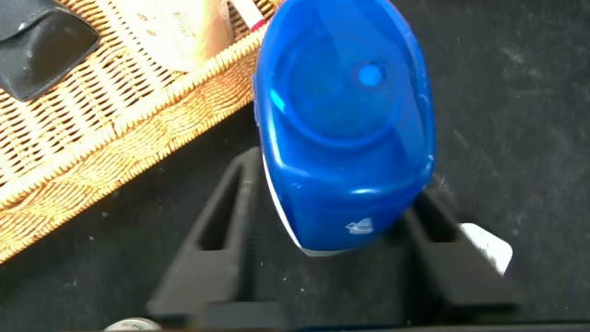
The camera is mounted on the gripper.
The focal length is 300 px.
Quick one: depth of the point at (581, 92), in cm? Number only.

22.6

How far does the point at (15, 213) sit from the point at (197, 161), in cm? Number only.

10.4

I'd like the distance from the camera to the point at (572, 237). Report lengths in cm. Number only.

20.3

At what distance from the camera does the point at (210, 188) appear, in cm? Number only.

21.1

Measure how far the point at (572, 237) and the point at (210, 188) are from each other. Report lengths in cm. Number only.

25.3

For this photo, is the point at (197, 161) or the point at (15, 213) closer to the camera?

point at (15, 213)

